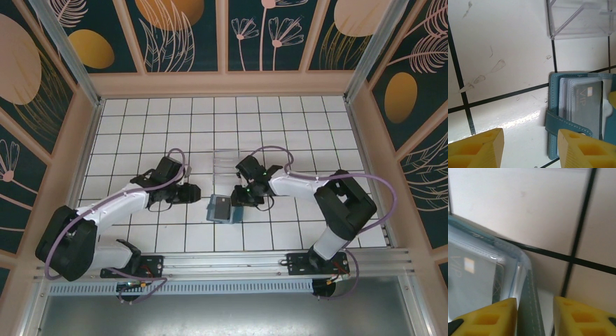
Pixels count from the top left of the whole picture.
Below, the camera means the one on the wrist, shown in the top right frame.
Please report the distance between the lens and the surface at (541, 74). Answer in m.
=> 0.151 metres
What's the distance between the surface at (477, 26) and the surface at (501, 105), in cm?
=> 7.4 centimetres
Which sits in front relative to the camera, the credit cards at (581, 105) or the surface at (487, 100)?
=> The surface at (487, 100)
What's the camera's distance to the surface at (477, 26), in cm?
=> 11.6 centimetres
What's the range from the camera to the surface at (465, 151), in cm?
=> 7.0 centimetres
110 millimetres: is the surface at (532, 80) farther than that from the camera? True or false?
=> True
